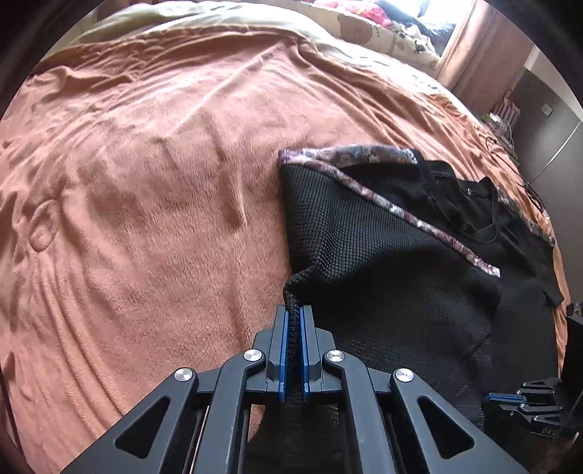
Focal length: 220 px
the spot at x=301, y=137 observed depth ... 19.2 cm
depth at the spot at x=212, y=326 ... 12.4 cm
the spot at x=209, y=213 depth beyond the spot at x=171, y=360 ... 4.1 cm
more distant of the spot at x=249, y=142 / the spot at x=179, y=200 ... the spot at x=249, y=142
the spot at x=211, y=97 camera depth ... 19.7 cm
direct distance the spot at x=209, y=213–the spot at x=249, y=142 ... 7.5 cm
